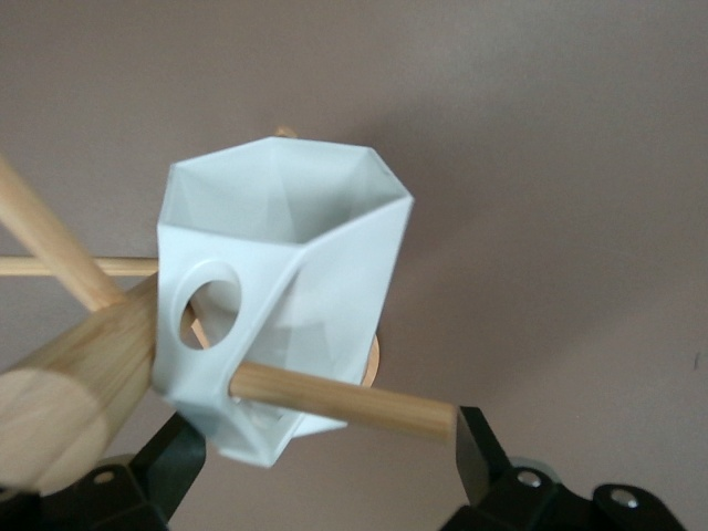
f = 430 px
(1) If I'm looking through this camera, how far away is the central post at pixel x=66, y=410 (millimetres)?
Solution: The z-distance from the camera to the central post at pixel x=66, y=410 is 78 mm.
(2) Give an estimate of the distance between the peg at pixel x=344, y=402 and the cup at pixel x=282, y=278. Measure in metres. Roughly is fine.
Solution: Taking depth into account, the peg at pixel x=344, y=402 and the cup at pixel x=282, y=278 are 0.03 m apart.
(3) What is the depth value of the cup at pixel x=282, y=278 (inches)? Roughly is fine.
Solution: In this image, the depth of the cup at pixel x=282, y=278 is roughly 4 in.
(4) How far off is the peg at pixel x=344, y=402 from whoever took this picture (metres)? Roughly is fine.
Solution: From the viewpoint of this photo, the peg at pixel x=344, y=402 is 0.10 m away.
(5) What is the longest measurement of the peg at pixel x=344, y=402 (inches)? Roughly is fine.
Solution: Taking its longest dimension, the peg at pixel x=344, y=402 measures about 2 in.
